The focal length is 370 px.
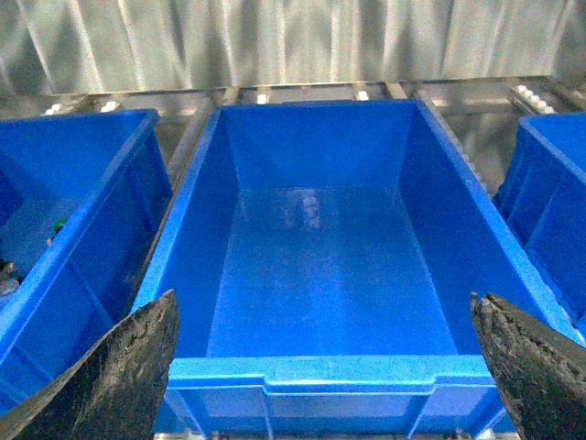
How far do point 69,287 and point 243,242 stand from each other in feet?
0.944

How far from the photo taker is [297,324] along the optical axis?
49.3cm

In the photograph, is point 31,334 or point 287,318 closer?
point 31,334

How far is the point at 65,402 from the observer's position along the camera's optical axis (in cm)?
6.4

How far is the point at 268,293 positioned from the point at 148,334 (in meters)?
0.455

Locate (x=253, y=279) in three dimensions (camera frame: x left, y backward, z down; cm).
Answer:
(6.1, -55.5, 8.3)

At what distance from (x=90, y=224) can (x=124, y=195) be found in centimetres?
11.4

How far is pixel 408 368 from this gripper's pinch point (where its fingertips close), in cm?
18.6

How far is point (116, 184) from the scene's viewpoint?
48.7 centimetres

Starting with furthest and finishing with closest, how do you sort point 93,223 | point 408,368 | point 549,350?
point 93,223 → point 408,368 → point 549,350

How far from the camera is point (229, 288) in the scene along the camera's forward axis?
541 millimetres

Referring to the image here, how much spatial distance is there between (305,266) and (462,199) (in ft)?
0.816

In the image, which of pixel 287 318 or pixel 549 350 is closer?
pixel 549 350

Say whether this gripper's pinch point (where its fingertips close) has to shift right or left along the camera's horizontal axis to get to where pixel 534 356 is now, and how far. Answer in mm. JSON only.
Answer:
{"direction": "right", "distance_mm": 44}

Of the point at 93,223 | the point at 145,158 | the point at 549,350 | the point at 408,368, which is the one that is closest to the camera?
the point at 549,350

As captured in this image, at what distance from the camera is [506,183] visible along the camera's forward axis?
0.580 metres

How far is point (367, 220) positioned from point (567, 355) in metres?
0.586

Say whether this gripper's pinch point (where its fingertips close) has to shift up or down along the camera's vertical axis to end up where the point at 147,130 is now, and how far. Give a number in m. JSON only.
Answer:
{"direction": "up", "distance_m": 0.174}

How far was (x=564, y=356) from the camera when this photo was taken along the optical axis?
0.231 ft

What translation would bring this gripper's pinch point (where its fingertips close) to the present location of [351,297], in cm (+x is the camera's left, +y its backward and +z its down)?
(-7.5, -42.1, 8.1)

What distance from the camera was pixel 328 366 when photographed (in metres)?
0.255

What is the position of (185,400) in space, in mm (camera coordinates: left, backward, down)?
(90, -301, 146)

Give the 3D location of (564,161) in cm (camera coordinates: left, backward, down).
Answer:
(-34.3, -45.7, -8.0)

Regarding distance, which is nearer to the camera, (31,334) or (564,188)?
(31,334)

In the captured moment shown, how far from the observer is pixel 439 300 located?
1.651 ft

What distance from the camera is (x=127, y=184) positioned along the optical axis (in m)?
0.529
